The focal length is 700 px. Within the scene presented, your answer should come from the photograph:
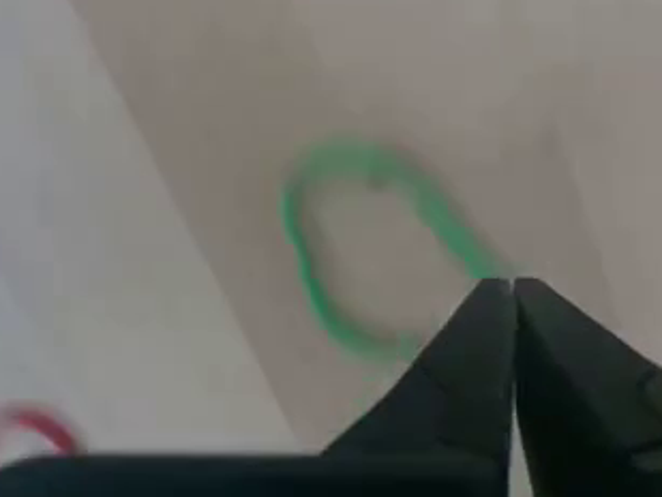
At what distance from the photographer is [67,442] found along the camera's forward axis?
0.679 ft

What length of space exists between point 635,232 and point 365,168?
0.072 m

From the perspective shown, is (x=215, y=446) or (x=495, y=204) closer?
(x=495, y=204)

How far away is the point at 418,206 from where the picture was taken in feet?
0.576

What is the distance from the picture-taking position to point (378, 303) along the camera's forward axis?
18.6 cm

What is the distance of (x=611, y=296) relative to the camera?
0.180 meters

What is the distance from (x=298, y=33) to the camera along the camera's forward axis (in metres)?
0.163

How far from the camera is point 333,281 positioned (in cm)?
18.4

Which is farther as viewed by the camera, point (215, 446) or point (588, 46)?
point (215, 446)

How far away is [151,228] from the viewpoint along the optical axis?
18.3cm

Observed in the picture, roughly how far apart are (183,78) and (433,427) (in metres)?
0.129

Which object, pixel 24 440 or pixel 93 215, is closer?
pixel 93 215

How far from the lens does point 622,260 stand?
176mm

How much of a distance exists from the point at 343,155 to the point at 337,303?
0.130 feet

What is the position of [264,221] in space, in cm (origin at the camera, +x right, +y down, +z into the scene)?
(-1.6, -0.7, 18.0)

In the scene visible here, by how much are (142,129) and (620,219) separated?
122mm

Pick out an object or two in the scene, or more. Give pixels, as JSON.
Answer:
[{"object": "green band", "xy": [367, 262]}]

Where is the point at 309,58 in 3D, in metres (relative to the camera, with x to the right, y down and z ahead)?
(-0.005, -0.045, 0.165)
